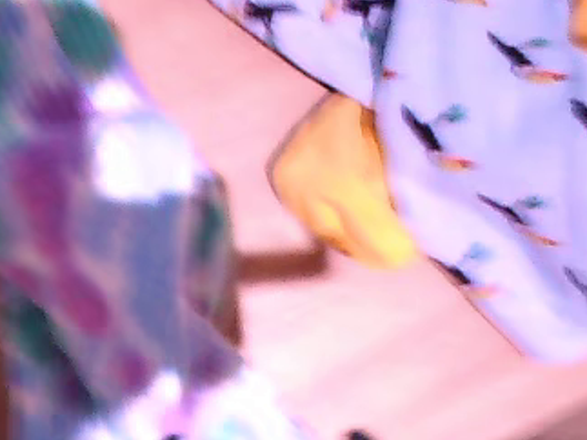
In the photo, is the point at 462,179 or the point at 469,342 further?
the point at 469,342

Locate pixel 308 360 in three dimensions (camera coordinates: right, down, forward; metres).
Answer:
(0.006, 0.055, 0.319)

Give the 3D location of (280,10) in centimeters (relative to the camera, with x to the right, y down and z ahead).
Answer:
(-0.5, -7.8, 31.5)

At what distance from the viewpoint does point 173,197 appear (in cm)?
26.3

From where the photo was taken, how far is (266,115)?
0.32 meters

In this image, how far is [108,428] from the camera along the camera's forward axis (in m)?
0.27

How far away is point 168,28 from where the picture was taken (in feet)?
1.04

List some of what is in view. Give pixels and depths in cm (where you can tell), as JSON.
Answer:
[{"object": "bird socks", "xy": [533, 106], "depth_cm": 29.7}, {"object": "tie-dye sock", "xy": [51, 222]}]

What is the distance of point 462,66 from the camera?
0.989 feet

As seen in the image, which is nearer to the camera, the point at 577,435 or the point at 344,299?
the point at 344,299

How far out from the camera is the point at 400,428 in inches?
12.89

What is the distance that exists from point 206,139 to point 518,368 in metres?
0.16

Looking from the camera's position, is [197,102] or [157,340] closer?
[157,340]

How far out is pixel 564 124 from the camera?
296 millimetres

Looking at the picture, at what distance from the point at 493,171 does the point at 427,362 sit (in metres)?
0.08

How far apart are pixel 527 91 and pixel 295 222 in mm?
96

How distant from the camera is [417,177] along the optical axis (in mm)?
306

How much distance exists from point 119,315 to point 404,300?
0.13 m
